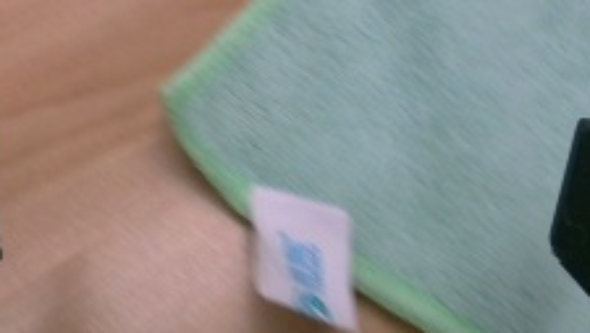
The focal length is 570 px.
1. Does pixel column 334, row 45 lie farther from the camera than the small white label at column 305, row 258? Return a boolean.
true
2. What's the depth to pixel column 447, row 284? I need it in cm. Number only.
13
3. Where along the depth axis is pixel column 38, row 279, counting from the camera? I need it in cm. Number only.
12
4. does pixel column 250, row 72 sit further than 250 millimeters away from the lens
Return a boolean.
false
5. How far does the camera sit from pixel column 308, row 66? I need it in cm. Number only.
15
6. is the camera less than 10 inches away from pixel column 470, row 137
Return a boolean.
true
